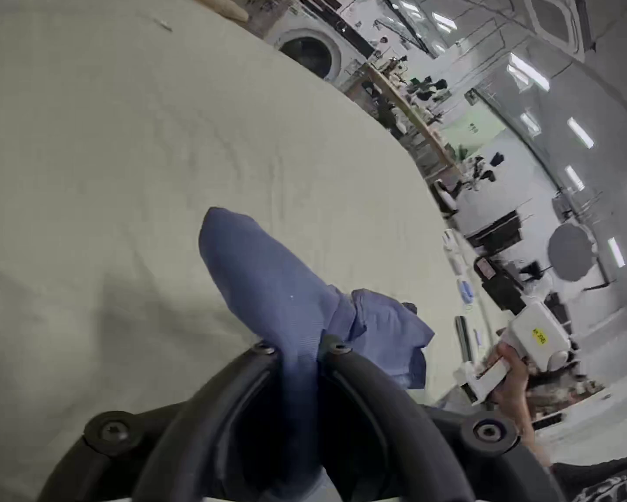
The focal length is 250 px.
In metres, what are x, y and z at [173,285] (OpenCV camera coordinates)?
(-0.124, 0.034, 0.200)

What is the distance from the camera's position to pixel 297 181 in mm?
401

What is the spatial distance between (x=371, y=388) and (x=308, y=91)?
2.576 ft

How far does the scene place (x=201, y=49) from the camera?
1.194ft

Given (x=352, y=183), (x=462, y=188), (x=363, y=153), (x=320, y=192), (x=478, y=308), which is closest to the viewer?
(x=320, y=192)

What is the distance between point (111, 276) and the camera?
159 millimetres

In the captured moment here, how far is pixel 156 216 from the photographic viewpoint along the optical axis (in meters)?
0.208

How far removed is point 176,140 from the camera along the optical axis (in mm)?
252

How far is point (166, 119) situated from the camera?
0.818ft

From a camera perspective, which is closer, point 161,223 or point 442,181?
point 161,223

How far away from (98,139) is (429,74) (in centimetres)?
737.8

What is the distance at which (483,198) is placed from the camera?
430.2 cm

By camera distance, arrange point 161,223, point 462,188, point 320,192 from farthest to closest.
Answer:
point 462,188
point 320,192
point 161,223

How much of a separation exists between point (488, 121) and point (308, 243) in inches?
226.04

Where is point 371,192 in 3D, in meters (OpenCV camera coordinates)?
(0.148, -0.144, 0.605)

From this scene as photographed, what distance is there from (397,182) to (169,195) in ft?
2.489

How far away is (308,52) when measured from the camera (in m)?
1.153

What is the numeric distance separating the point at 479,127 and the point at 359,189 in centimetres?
540.4

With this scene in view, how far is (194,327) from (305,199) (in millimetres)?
263

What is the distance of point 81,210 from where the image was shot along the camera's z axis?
5.94 inches

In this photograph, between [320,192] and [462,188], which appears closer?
[320,192]

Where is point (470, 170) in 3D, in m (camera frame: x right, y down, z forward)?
(2.703, -1.293, 3.562)

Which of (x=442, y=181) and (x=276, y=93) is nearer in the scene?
(x=276, y=93)
